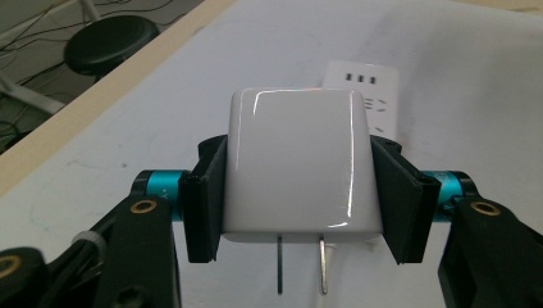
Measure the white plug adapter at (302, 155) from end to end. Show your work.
True size ≈ 5.5 cm
Endpoints: (302, 90), (302, 241)
Apparent size = 241 − 90 = 151 px
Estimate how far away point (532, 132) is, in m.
0.31
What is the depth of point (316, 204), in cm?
8.7
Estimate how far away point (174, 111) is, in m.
0.36
